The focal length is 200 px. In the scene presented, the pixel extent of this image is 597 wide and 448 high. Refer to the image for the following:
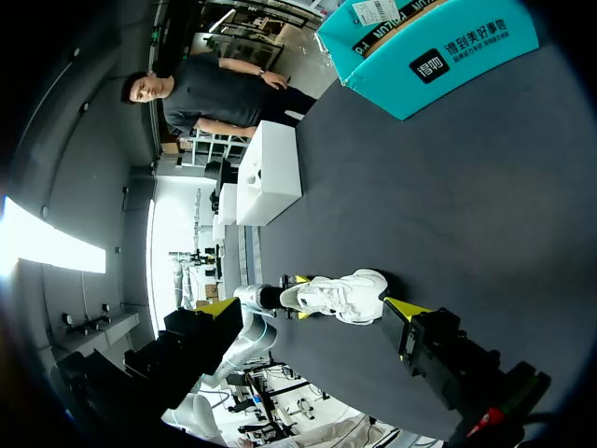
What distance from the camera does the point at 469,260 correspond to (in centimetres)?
21.8

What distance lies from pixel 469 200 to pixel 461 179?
0.114ft

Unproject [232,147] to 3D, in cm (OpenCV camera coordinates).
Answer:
(-202.9, -210.0, 437.4)

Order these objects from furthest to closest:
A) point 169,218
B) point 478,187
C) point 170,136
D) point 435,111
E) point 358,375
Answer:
point 169,218 → point 170,136 → point 358,375 → point 435,111 → point 478,187

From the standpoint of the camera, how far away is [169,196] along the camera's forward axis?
3969mm

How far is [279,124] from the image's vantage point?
66.5 centimetres

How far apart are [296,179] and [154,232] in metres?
4.855

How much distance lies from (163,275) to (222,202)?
367.7 cm

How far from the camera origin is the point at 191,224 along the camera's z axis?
4.167 metres

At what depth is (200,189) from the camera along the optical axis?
3.724m

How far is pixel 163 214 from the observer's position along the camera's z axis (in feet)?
12.572

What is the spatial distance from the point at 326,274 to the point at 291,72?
3.830 metres

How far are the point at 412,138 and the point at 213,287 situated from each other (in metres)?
4.679

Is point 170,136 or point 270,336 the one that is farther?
point 170,136

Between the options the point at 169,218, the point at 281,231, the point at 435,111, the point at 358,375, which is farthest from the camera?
the point at 169,218

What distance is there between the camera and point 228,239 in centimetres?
204.1

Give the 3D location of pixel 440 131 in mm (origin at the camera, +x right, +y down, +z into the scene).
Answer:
(217, -167, 249)

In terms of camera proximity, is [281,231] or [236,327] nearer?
[236,327]

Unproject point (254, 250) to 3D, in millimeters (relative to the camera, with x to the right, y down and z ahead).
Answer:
(-339, 121, 1098)

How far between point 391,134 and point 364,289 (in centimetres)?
30.5

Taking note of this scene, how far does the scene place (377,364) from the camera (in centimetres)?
34.3

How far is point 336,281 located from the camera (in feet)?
1.239
